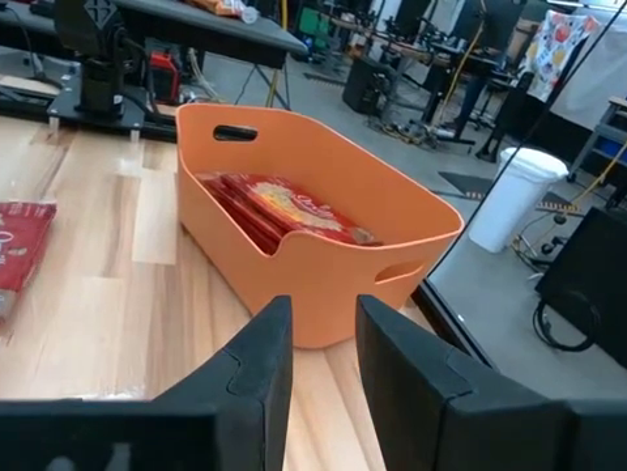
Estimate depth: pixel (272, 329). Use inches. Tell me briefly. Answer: The range from the camera to pixel (272, 329) is 3.3 in.
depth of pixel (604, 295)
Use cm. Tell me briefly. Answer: Along the camera's viewing axis, pixel (604, 295) is 206.0 cm out.
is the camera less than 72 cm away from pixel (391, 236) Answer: Yes.
